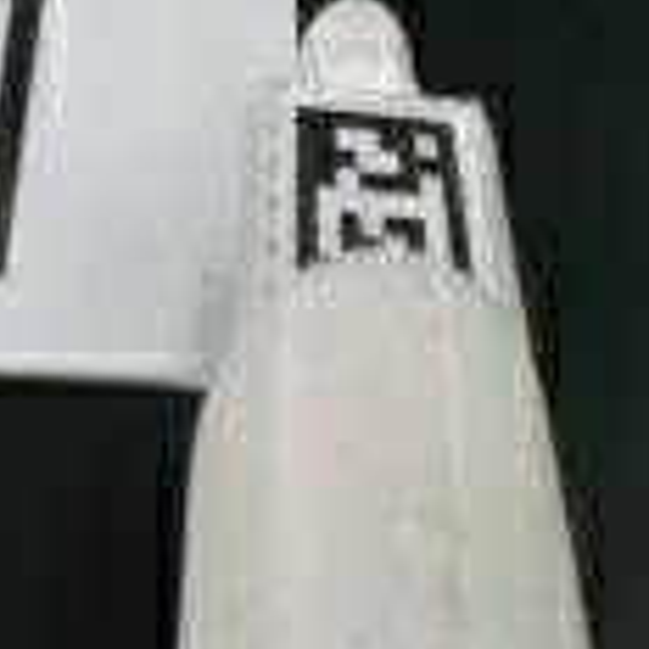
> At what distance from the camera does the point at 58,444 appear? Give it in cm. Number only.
13.5
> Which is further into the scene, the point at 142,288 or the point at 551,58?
point at 551,58
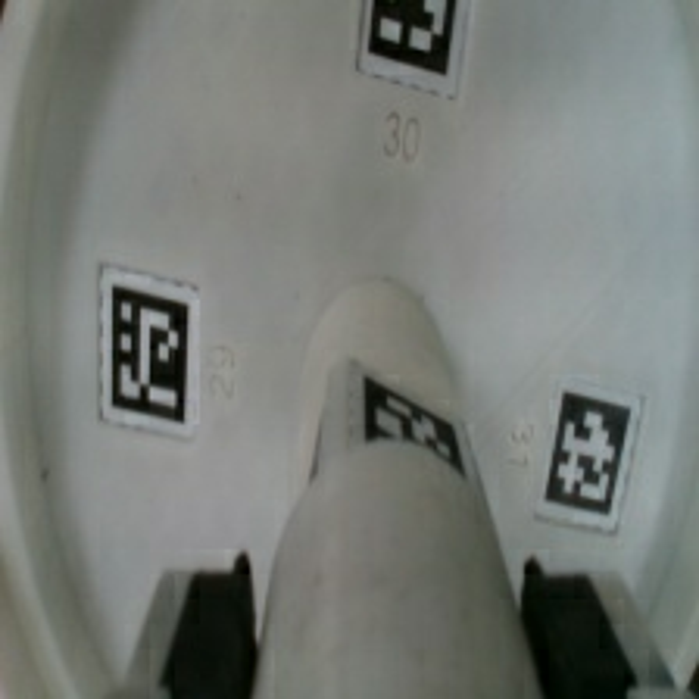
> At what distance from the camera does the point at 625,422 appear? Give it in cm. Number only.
14.1
